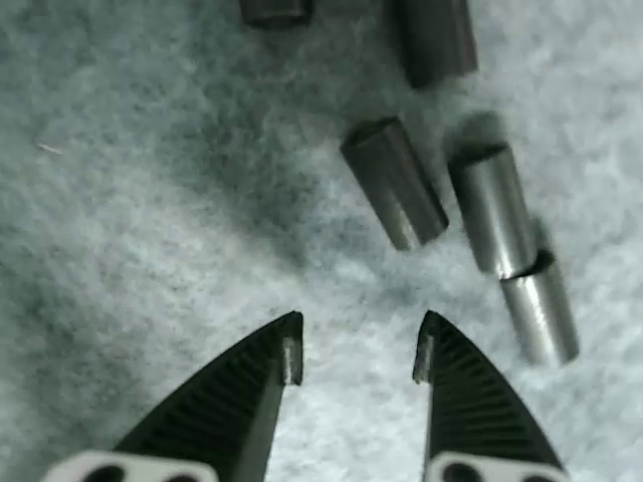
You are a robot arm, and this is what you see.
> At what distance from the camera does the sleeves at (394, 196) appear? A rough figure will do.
13 centimeters
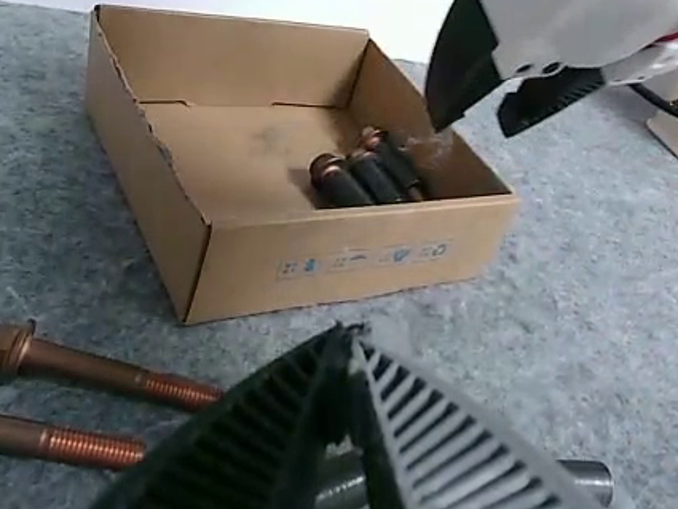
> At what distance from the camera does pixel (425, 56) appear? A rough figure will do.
53 centimeters
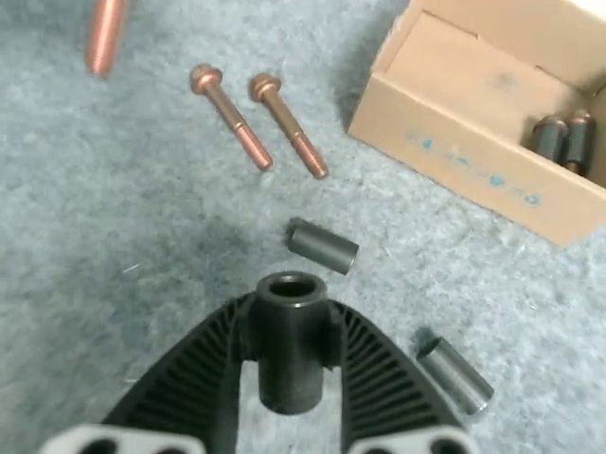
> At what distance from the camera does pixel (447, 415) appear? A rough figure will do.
8 centimeters
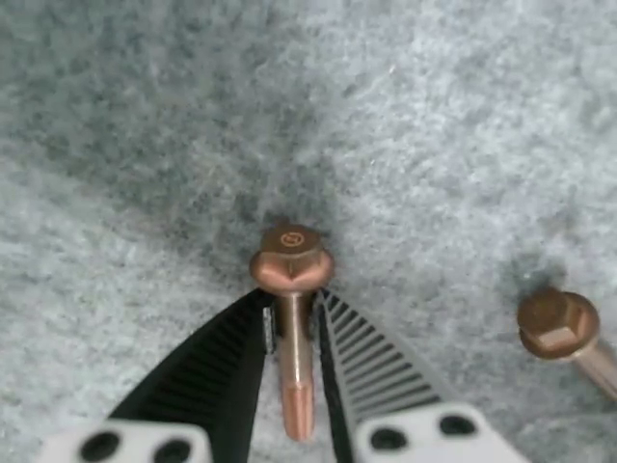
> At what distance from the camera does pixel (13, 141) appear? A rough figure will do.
11 centimeters
